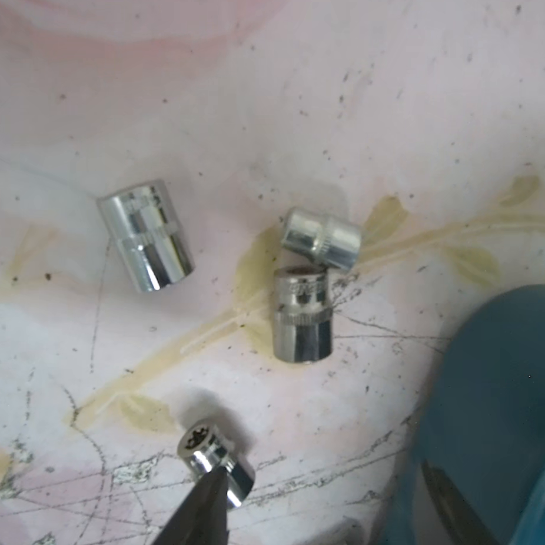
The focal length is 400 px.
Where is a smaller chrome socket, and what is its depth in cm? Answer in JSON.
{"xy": [207, 452], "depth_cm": 12.8}
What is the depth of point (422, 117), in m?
0.13
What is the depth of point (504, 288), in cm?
16.1
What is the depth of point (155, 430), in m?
0.14
